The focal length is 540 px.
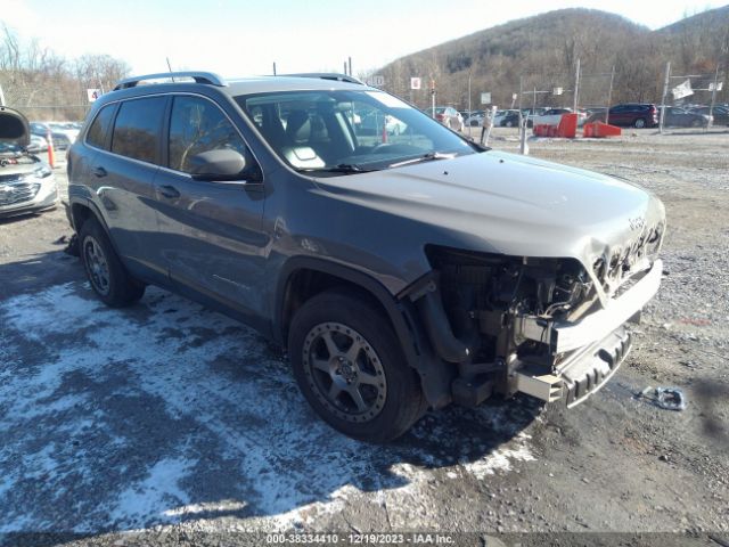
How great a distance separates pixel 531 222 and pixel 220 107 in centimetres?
219

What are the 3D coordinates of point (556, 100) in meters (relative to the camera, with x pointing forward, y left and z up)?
(45.31, -16.00, 14.39)

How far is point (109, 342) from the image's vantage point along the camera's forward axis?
4.51m

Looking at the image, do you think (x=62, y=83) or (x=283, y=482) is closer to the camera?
(x=283, y=482)

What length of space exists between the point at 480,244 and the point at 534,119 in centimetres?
3180

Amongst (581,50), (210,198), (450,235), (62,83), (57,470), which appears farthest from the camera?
(581,50)

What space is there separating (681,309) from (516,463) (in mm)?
2748

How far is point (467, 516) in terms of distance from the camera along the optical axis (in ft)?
8.41

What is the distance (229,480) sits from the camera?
9.28 feet

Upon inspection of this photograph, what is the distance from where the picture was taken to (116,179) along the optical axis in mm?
4551

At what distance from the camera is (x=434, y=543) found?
243 cm

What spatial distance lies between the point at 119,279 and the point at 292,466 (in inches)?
117

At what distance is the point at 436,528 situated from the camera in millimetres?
2506

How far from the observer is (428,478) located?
2820 millimetres

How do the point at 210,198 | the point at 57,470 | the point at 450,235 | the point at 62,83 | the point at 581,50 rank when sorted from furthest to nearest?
the point at 581,50 → the point at 62,83 → the point at 210,198 → the point at 57,470 → the point at 450,235

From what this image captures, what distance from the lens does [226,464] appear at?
2.95m

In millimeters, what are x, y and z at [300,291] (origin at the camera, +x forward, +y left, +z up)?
(3273, 388, -106)

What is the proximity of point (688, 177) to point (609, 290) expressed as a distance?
1056cm

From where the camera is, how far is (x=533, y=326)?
8.20 ft

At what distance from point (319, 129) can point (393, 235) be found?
1.33 meters

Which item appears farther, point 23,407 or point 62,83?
point 62,83

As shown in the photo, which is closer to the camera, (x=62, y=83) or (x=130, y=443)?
(x=130, y=443)

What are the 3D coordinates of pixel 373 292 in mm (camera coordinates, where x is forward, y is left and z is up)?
(2703, -42, -93)
